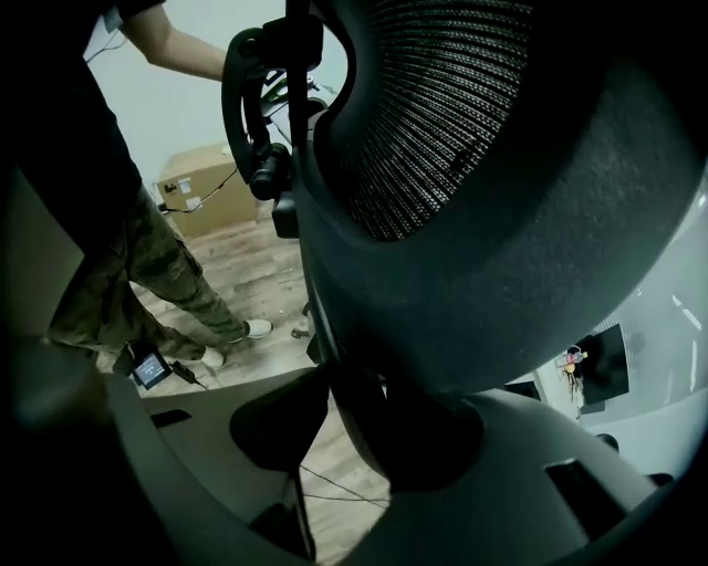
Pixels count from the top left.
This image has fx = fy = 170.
How far is the spot at pixel [298, 296] from the spot at pixel [212, 217]?
A: 198 centimeters
B: 47 centimeters
C: 97 centimeters
D: 23 centimeters
Answer:
C
What's the camera's distance to the spot at pixel [242, 307]?
A: 226 centimeters
B: 96 centimeters
C: 147 centimeters
D: 347 centimeters
Answer:
B
What's the depth to the spot at pixel [212, 217]?
A: 105 centimeters
B: 56 centimeters
C: 16 centimeters
D: 30 centimeters
Answer:
A
